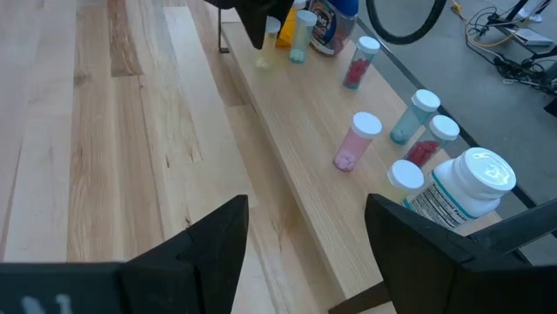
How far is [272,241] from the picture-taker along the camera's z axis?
0.917 feet

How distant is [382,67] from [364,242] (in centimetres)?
211.9

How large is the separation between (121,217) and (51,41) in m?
0.311

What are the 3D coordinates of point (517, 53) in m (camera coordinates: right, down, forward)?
(2.236, -1.003, 2.655)

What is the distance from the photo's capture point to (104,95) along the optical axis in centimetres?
35.3

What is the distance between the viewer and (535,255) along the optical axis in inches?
51.19

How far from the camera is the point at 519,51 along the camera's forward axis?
2672 mm

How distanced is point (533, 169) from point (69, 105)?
2276mm

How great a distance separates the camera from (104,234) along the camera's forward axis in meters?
0.255

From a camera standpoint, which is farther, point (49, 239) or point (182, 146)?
point (182, 146)

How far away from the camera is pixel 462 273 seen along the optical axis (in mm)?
56

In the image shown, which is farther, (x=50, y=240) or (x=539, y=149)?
(x=539, y=149)

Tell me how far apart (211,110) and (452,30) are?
3.213m

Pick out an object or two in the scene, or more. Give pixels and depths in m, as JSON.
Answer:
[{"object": "shelf", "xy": [296, 174], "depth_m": 0.277}, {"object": "large white bottle", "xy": [460, 188], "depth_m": 0.214}]

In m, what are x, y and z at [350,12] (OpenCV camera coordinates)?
(0.086, -0.186, 0.357)

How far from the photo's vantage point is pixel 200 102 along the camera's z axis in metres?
0.376

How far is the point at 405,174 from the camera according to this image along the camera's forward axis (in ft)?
0.720

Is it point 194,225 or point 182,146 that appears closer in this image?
point 194,225
